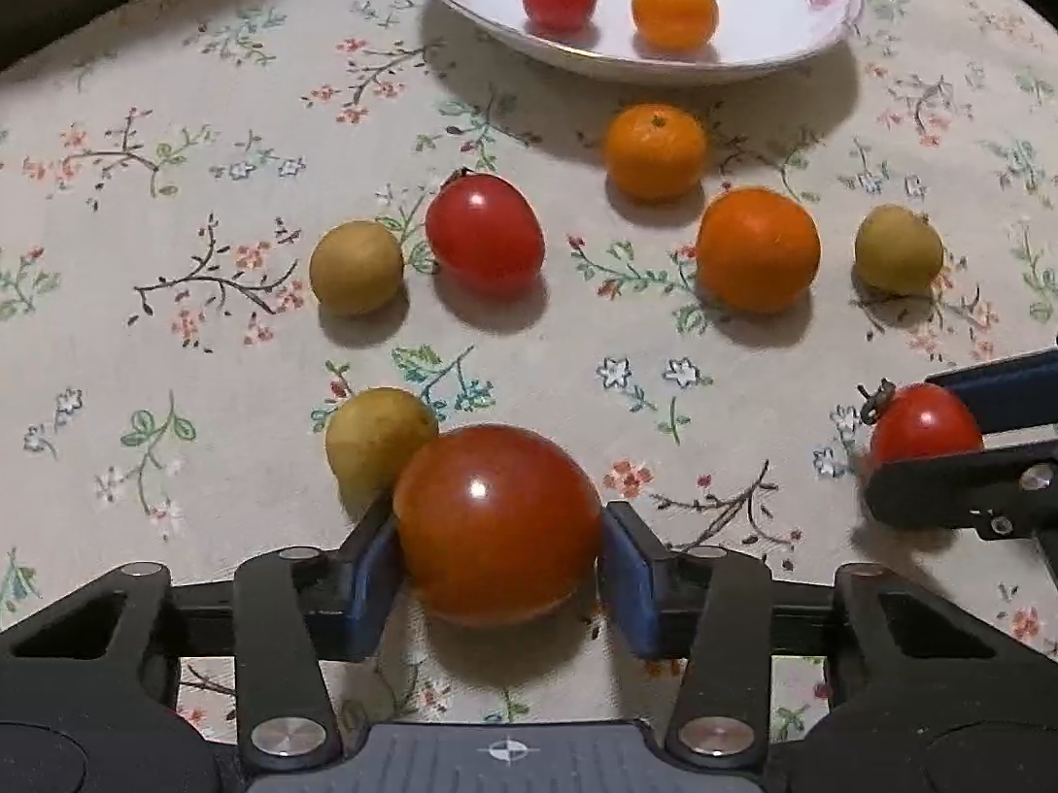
1. If the image were mirrored left to right before planning, on which side, left or right, would the red tomato at (922, 418) appear?
Left.
2. Would pulling the small orange at (760, 247) toward the cherry tomato at (485, 234) mean dragging it to the left in the image?
Yes.
3. If columns are counted from the image's right edge, is the cherry tomato at (485, 234)'s column number minus the red tomato at (922, 418)'s negative or positive?
Positive.
4. Trimming the image upward from its lower edge, which of the red tomato at (922, 418) or the cherry tomato at (485, 234) is the first to be trimmed off?
The red tomato.
5. In pixel coordinates where y counts downward from the top row, which of the cherry tomato at (485, 234) or the red tomato at (922, 418) has the larger y value?
The red tomato.
